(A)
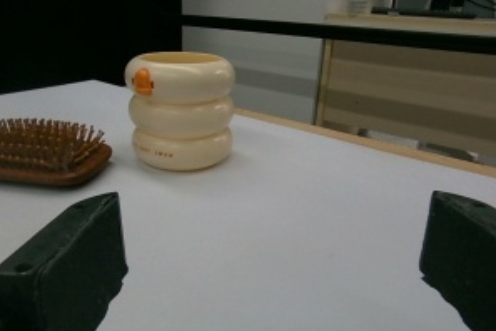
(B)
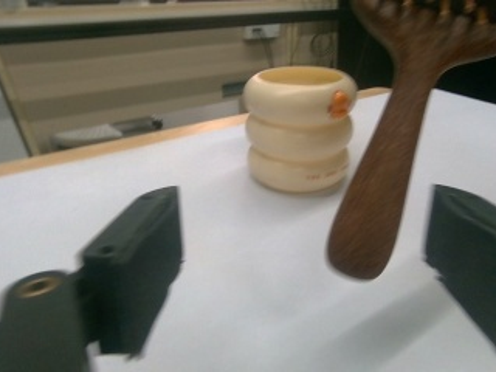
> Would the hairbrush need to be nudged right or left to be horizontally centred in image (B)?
left
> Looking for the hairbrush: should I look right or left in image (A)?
left
